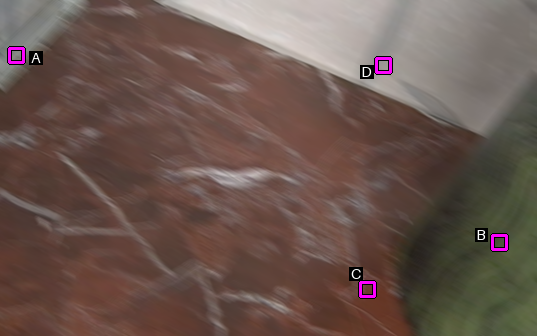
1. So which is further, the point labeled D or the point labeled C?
The point labeled D
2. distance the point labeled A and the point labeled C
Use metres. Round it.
0.40 metres
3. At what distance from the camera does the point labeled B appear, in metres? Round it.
0.26 metres
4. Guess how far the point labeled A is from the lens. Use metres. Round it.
0.42 metres
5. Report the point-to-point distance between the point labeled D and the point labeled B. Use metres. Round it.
0.31 metres
